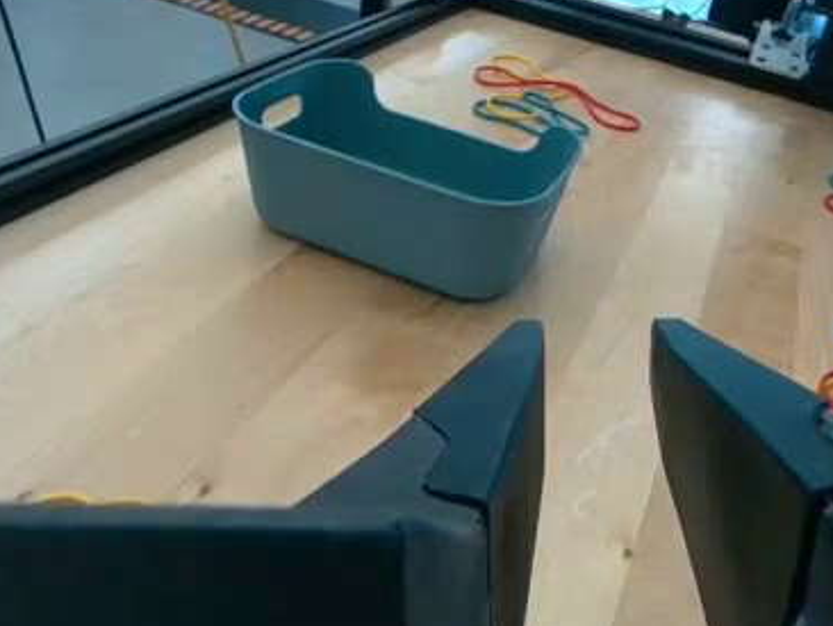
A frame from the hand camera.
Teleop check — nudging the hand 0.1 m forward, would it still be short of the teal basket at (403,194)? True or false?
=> true
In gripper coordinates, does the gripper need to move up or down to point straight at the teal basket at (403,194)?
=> down
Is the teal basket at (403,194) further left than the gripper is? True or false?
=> true
